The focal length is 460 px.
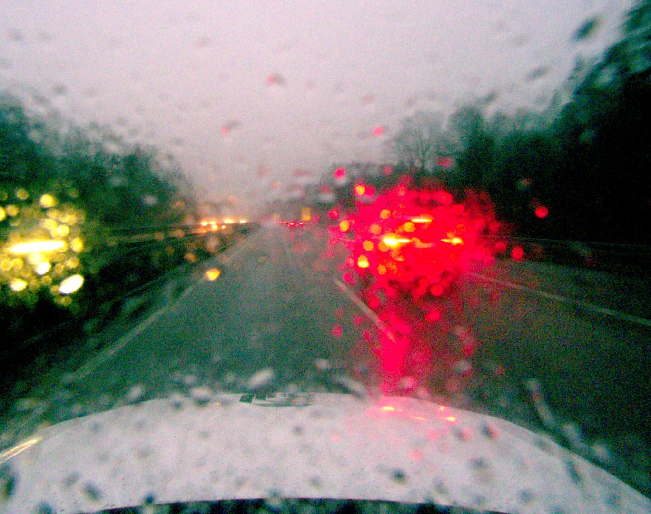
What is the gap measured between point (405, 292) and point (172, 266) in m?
7.32

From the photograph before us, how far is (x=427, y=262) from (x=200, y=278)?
5827mm

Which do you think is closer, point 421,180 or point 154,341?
point 154,341

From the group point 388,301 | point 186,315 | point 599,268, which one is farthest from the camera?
point 599,268

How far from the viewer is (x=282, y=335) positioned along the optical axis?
638 cm

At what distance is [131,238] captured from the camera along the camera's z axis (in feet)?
43.2

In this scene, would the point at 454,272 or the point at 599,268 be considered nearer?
the point at 454,272

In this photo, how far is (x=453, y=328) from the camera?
6.60 metres

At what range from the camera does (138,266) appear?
1327cm

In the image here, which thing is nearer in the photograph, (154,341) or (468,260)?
(154,341)

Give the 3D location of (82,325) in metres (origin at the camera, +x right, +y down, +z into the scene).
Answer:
(-3.65, 1.02, 6.67)

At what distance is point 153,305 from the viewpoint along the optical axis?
8141 mm

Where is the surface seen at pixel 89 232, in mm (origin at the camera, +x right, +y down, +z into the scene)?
(-4969, -492, 9231)

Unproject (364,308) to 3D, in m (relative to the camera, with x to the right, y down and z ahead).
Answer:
(0.64, 0.84, 7.96)

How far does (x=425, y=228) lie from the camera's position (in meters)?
9.27

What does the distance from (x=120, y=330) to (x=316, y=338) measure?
111 inches

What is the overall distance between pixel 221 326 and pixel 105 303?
2.76 metres

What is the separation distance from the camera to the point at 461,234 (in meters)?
9.35

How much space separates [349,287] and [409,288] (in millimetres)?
1553

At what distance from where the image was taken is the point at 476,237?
30.4 feet

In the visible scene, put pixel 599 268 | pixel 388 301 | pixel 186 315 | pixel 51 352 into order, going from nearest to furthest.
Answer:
1. pixel 51 352
2. pixel 186 315
3. pixel 388 301
4. pixel 599 268

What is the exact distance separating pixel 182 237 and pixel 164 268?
7224 mm

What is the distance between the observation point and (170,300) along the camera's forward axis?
8.64 meters
